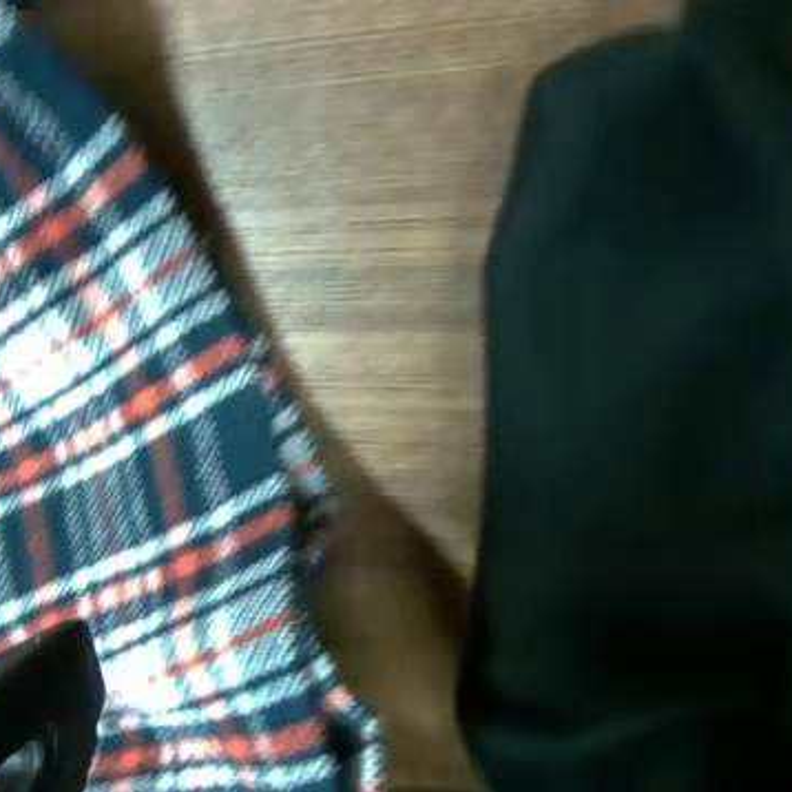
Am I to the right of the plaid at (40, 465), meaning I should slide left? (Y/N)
Y
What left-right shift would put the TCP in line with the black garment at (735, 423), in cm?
From here, 4.8 cm to the right.
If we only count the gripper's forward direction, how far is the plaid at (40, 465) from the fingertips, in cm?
6.6 cm in the pointing direction.
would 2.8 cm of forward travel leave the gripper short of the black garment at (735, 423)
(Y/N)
Y
